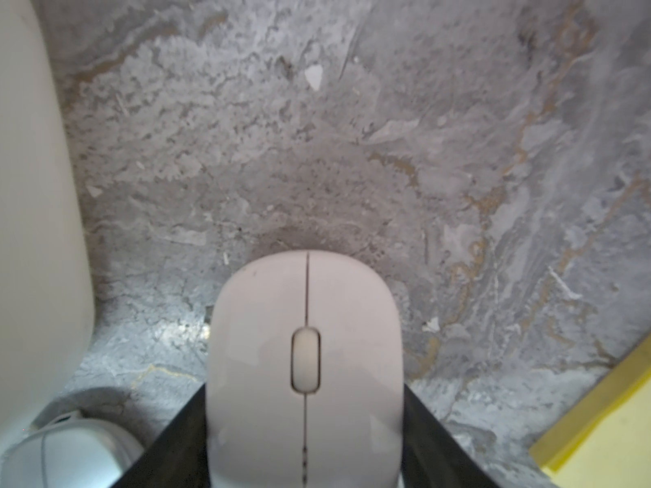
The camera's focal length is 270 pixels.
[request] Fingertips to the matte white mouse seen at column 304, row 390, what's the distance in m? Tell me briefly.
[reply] I'd put it at 0.026 m.
